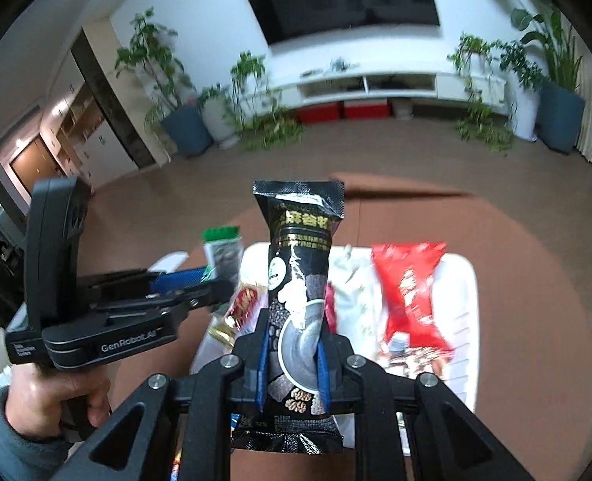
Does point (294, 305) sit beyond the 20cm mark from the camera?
nope
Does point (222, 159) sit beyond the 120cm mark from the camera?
yep
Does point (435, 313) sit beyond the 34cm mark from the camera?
nope
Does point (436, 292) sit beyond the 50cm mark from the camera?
nope
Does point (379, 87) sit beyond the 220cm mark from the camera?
nope
